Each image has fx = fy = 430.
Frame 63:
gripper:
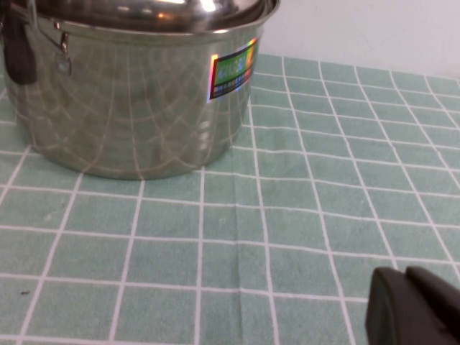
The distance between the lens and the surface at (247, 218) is 354 millimetres.
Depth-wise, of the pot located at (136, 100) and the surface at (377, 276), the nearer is the surface at (377, 276).
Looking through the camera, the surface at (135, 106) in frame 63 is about 312 millimetres away.
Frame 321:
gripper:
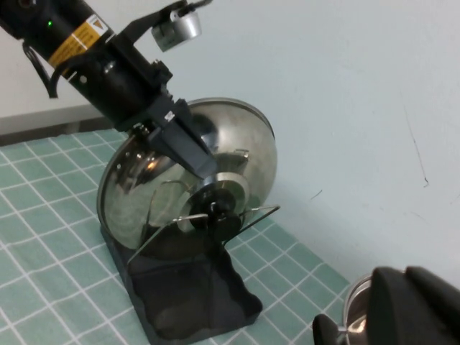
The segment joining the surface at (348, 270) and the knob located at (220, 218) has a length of 298 millimetres.
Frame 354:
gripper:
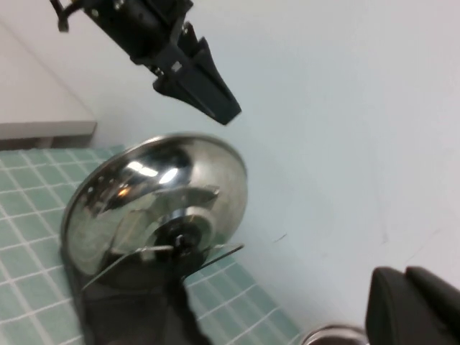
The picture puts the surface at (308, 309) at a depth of 645 millimetres.
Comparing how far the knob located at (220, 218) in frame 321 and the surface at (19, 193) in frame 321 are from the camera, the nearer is the knob located at (220, 218) in frame 321.
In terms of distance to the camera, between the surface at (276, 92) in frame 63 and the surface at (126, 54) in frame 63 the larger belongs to the surface at (276, 92) in frame 63.
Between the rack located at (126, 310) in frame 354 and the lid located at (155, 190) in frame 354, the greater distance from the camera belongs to the rack.
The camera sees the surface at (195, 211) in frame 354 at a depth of 439 millimetres.
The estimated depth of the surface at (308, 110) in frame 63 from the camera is 497 millimetres.
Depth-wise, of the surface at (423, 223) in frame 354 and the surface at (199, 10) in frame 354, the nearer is the surface at (423, 223) in frame 354.
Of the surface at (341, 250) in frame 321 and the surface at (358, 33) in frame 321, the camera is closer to the surface at (358, 33) in frame 321.
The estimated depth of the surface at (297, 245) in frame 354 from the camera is 640 millimetres.
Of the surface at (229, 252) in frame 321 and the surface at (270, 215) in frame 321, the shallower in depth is the surface at (229, 252) in frame 321.
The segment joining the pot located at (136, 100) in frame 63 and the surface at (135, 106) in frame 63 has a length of 5 millimetres.
